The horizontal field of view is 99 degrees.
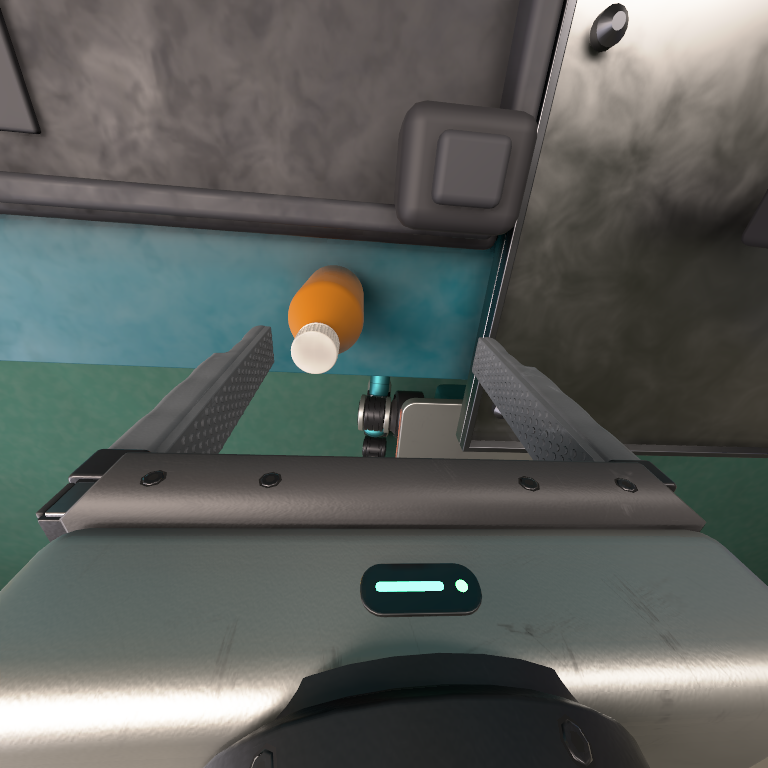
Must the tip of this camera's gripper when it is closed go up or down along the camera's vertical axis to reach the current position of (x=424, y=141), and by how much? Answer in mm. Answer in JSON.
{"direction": "up", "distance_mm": 173}

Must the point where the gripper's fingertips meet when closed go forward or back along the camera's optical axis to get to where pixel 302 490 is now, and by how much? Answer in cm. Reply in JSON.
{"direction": "back", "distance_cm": 13.8}

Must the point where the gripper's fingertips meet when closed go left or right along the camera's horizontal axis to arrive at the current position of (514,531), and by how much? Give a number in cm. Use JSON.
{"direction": "right", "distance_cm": 3.0}

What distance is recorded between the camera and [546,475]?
7.8 cm

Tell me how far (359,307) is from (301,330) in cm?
8.1

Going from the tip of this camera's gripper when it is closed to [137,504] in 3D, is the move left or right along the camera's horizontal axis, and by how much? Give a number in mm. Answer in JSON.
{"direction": "left", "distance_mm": 43}

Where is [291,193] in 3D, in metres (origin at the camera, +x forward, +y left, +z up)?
(0.331, 0.094, 0.194)

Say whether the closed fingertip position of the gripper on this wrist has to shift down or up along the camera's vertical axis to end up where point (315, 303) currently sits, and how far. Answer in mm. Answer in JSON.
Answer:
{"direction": "up", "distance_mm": 46}

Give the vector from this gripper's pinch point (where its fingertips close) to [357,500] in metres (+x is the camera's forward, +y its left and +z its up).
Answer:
(-0.140, 0.001, -0.046)

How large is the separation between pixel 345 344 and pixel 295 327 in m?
0.04

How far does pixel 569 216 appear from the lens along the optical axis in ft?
1.20

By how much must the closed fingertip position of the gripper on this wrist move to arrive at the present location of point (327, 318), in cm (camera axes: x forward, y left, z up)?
(5.7, 4.1, 3.1)

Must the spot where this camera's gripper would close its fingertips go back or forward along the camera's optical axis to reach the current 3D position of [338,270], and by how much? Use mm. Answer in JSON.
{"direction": "forward", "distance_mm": 155}

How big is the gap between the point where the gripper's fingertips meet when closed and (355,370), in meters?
0.26

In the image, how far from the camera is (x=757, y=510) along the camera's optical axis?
178.0 centimetres

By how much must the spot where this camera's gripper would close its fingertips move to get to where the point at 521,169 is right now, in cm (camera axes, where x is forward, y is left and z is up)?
(6.8, -12.1, 16.0)

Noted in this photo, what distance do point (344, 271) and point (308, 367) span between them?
173 millimetres

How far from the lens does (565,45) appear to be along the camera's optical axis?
0.28 meters

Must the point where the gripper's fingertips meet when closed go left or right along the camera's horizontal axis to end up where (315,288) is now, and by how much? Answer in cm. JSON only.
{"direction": "left", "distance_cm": 5.6}

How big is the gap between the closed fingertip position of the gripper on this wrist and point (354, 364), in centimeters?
25.6
